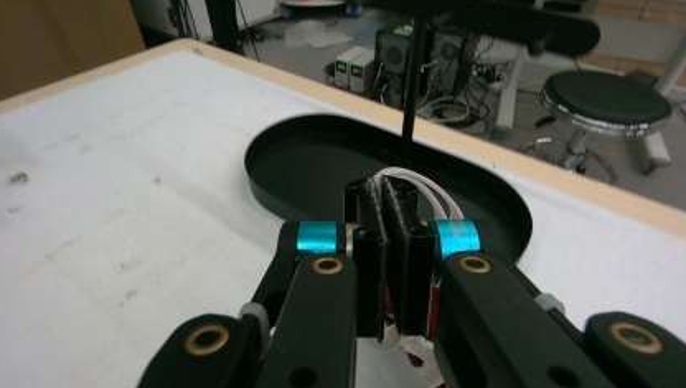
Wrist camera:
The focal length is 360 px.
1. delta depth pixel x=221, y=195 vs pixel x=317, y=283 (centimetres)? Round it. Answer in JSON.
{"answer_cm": 31}
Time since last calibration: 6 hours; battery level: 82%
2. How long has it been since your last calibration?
6 hours
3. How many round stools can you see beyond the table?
You can see one round stool.
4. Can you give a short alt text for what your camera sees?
A black robot gripper with blue parts reaches over a white table holding a black oval tray, with a cluttered lab behind.
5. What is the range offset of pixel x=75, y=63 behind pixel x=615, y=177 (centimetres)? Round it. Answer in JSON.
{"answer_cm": 44}
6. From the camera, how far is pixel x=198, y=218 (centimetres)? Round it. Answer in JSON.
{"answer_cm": 35}
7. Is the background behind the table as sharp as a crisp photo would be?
No, the background looks somewhat soft and lacking in fine detail.
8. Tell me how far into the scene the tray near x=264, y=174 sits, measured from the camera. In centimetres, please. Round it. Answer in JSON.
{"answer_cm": 40}
